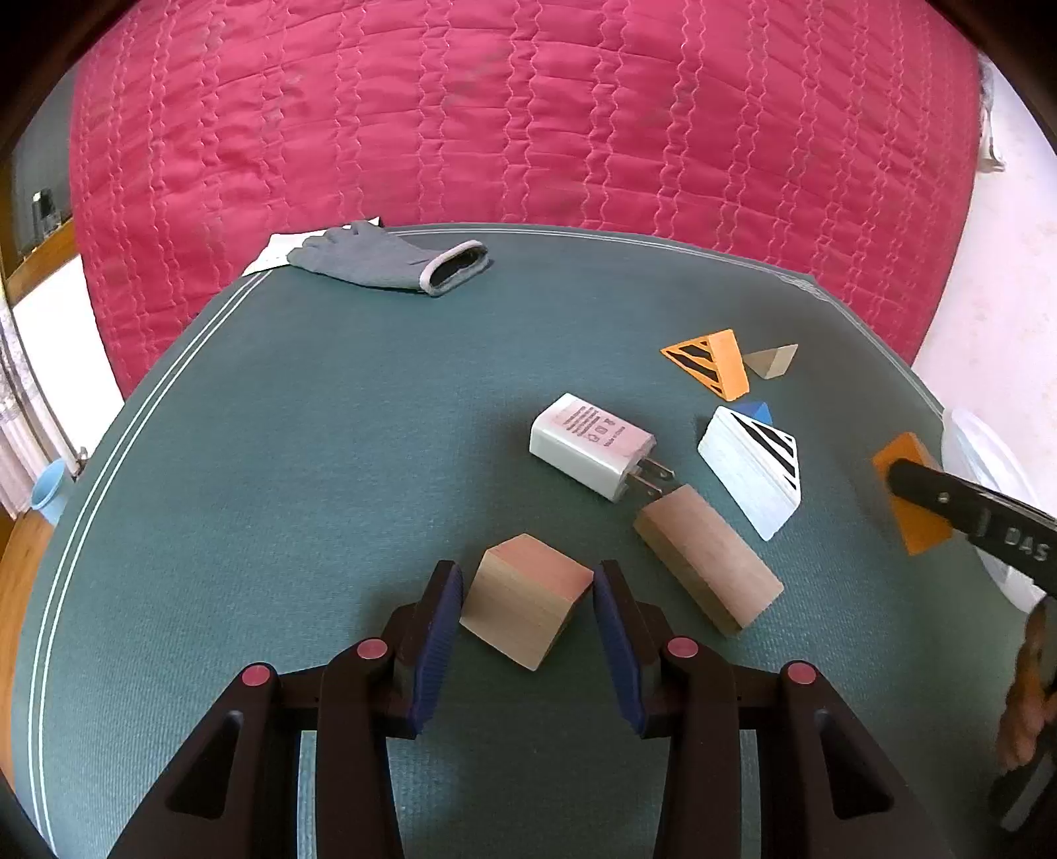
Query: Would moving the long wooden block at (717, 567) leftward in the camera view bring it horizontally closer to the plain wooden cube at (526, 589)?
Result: yes
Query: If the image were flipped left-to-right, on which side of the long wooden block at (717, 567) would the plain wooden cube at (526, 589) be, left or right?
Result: right
